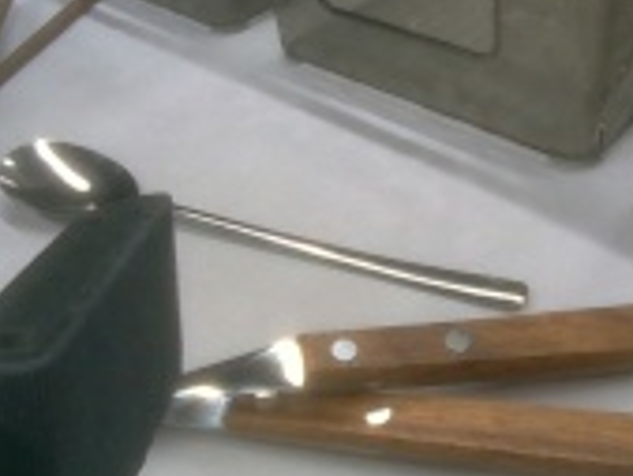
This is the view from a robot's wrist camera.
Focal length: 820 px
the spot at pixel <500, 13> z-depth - 9.7 inches
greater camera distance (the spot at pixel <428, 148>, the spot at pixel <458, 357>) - the spot at pixel <428, 148>
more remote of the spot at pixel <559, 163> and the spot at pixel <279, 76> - the spot at pixel <279, 76>
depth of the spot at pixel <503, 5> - 9.6 inches
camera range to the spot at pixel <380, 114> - 12.0 inches
